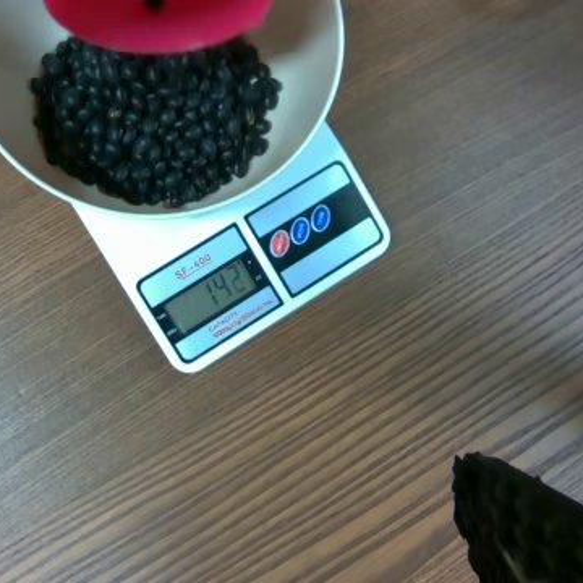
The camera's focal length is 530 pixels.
How should the TCP move vertically in its camera image, up or down, to point straight at the round pink plastic scoop? Tell me briefly.

Up, in its own frame.

How should the TCP move vertically in its camera image, up or down, to point straight at the white bowl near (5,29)? Tell me briefly.

Up, in its own frame.

Find the distance between the white scale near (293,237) and the camera. No need to be exact. Tell me briefly.

Looks like 31 centimeters.

Figure out whether the white scale lies left or right of the hand. Tell me briefly.

That's right.

Give the depth of the round pink plastic scoop relative to the camera. No need to be exact. Use a full sentence.

The camera is 23 centimeters from the round pink plastic scoop.

What's the approach distance from the fingertips to the white bowl? No need to be exact. Tell me briefly.

Close to 21 centimeters.

For alignment with the white bowl, what lateral step should the arm take? No need to be exact. Tell me briefly.

Roughly 10 centimeters left.

Which way to the round pink plastic scoop from the tool tip, left or right? Tell me briefly.

Hmm, left.

